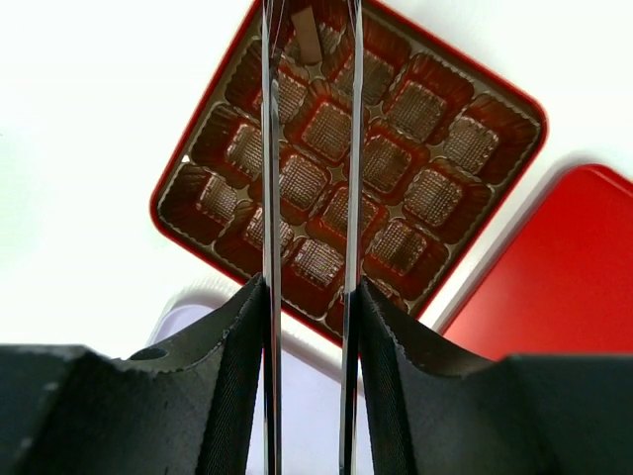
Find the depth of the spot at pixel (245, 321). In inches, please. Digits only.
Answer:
4.0
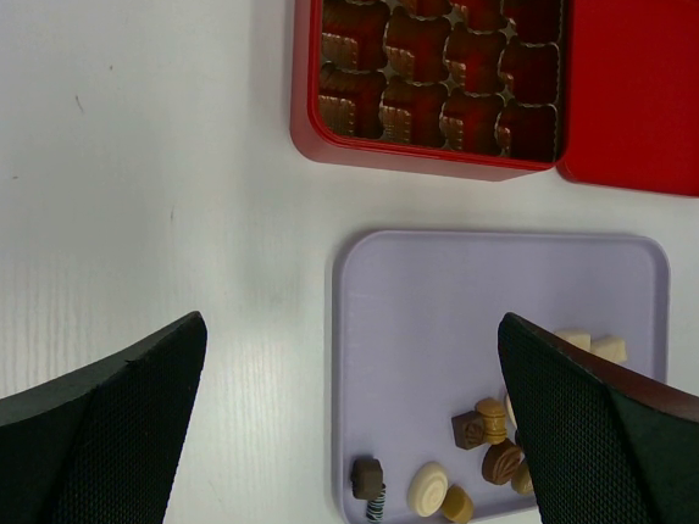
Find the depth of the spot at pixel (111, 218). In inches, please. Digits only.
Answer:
11.4
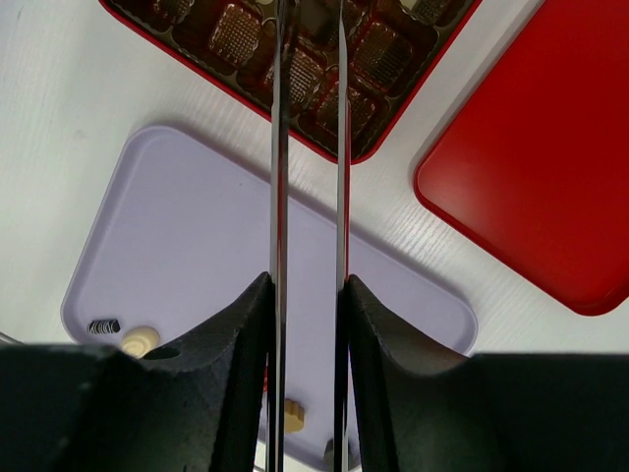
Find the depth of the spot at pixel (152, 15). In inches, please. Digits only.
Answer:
9.2
